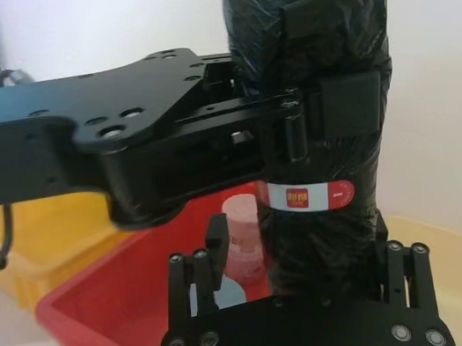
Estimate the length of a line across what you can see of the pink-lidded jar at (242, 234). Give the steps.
True size ~ 9.1 cm
Endpoints: (241, 195), (245, 283)
Size in pixels = sqrt((245 - 241)**2 + (283 - 195)**2) = 88 px
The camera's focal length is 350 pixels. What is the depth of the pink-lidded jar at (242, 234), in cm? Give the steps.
Depth = focal length * true size / size in pixels = 350 * 9.1 / 88 = 36.2 cm
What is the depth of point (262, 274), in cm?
36.5
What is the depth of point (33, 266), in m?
0.27
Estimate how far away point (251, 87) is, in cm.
12.1
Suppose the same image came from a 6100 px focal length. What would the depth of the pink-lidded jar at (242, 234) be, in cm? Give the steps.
Depth = focal length * true size / size in pixels = 6100 * 9.1 / 88 = 630.8 cm
